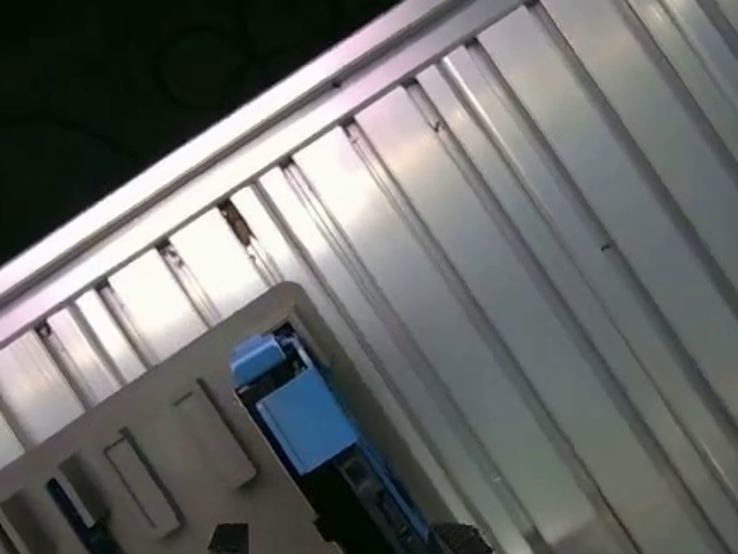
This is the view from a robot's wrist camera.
What is the depth value of the dark floor seen at (x=12, y=79)?

1.164 m

Depth of the spot at pixel (x=104, y=79) minus depth of the spot at pixel (x=266, y=389)?

0.975 m

What's the camera depth reading for the spot at pixel (x=454, y=222)?

0.372 m

